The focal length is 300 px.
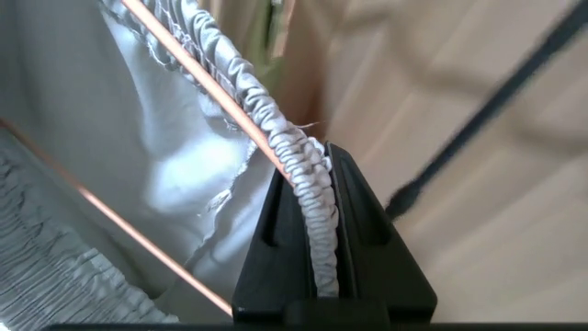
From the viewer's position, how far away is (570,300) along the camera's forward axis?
659 mm

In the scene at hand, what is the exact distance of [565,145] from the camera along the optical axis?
0.474 meters

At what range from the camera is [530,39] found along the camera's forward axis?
40.5 centimetres

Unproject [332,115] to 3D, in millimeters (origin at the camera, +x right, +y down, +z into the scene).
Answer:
(81, -106, 613)

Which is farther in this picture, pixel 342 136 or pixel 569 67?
pixel 342 136

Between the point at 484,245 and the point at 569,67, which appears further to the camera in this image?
the point at 484,245

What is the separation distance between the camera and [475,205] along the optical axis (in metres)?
0.615

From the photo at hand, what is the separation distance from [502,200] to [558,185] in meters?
0.091

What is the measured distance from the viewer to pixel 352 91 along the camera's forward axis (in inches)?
22.01

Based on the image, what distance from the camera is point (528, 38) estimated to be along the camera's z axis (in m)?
0.405

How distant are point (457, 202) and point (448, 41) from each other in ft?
1.128

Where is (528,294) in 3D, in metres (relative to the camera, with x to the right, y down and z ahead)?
(0.562, 0.303, 0.703)

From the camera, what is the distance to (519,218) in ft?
1.945

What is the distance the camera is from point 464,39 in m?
0.434

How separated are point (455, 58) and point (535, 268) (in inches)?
20.44

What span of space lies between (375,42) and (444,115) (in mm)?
177

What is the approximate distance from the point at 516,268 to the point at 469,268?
0.312 feet

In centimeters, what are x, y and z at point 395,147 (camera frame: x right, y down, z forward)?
(20.6, -3.9, 59.9)

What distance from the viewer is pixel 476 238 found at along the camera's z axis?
667 mm

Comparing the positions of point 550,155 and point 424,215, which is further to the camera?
point 424,215

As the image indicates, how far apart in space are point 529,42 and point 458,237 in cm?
44.0
